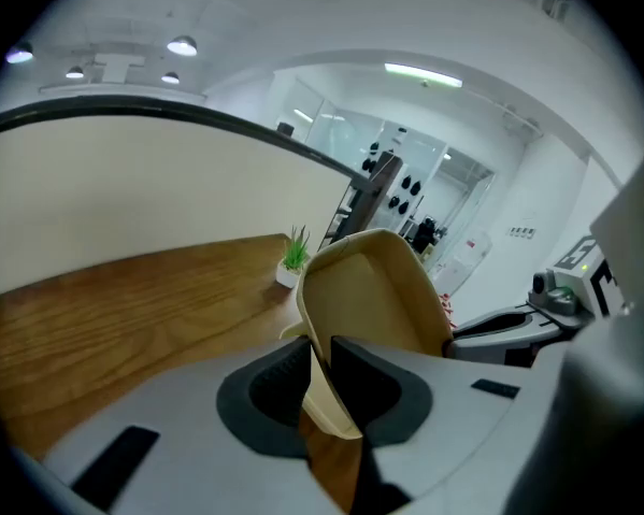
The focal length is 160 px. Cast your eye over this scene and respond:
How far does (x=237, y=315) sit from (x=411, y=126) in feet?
11.531

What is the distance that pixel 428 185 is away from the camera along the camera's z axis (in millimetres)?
2407

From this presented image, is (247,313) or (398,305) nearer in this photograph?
(398,305)

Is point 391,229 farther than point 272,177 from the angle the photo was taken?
Yes

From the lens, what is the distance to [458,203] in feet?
10.915

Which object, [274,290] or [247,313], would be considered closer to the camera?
[247,313]

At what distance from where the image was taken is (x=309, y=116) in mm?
2705

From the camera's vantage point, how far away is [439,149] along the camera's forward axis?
2.080 metres

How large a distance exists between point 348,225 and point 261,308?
946 mm

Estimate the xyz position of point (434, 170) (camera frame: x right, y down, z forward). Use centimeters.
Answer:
(189.7, -146.0, 221.7)

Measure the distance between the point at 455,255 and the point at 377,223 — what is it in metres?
1.583

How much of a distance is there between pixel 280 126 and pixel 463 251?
2602 millimetres

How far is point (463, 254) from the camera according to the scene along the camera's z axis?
1.580 m

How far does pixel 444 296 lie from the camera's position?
140.2 centimetres

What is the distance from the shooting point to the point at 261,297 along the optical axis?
11.54 inches

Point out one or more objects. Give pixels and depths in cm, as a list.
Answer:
- thin wall [376,295]: 15.6 cm

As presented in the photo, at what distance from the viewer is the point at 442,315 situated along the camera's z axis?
0.137m

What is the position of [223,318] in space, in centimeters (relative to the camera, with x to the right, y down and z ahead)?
(-15.6, 9.7, 22.3)
